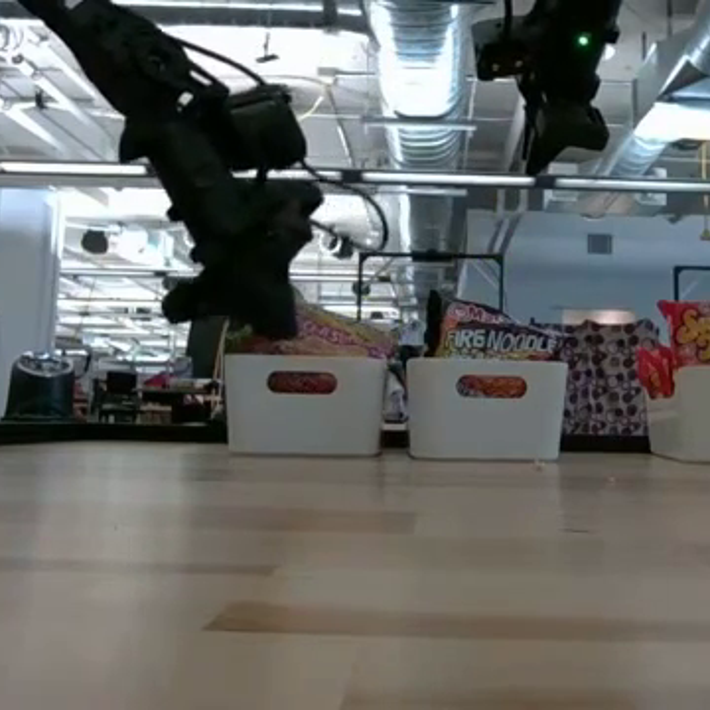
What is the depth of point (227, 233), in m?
0.522
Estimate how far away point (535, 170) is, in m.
0.617
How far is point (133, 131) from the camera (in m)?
0.524
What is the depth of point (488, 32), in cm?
53.3
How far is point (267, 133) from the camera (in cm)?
57.6
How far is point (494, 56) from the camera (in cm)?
50.7
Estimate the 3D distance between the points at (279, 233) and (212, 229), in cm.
5.2
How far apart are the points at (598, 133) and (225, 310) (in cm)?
33.6
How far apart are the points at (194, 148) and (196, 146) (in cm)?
0.3
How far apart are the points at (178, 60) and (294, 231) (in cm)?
16.3
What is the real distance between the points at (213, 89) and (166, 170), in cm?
7.9
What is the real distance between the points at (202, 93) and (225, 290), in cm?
16.4
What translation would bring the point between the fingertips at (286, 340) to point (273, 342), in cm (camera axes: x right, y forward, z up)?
-1.2, 0.0, -0.2
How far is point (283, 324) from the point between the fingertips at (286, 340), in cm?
1.9
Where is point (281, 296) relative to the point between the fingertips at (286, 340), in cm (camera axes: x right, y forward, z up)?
-0.2, -1.0, 3.6
